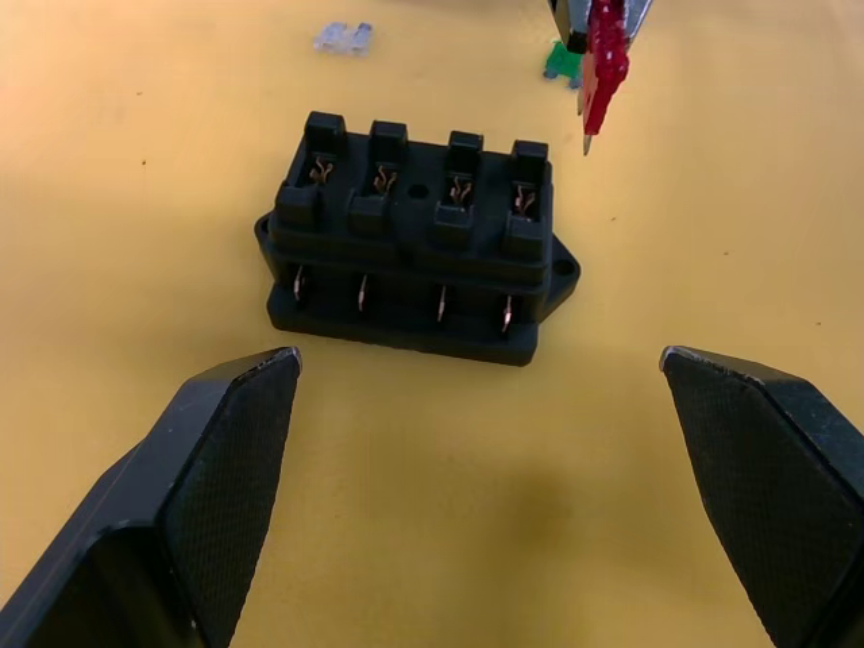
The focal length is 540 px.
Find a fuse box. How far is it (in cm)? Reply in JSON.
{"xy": [416, 258], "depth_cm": 12.2}
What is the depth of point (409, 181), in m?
0.13
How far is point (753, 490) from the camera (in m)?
0.07
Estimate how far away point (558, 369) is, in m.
0.13
